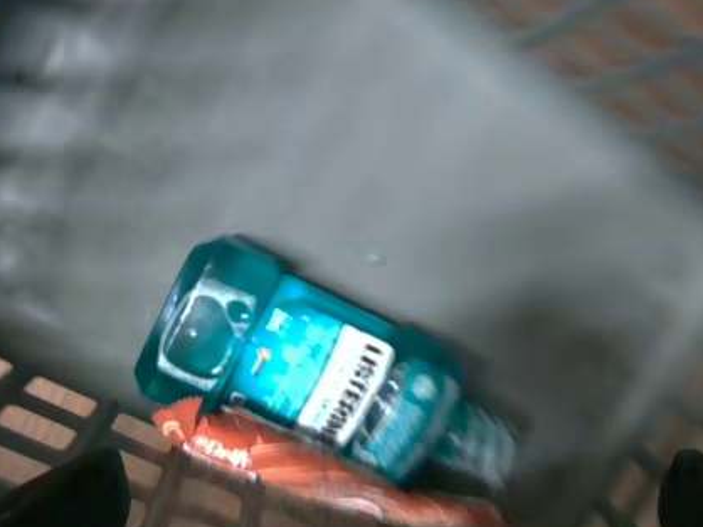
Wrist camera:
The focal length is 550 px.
fingers to the teal pack @ (264, 346) forward along the gripper's axis (centimetres): 12.8
the teal pack @ (264, 346) L/R of the fingertips: left
fingertips to the crinkled orange-and-white packet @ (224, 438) (centimetres): 14.7
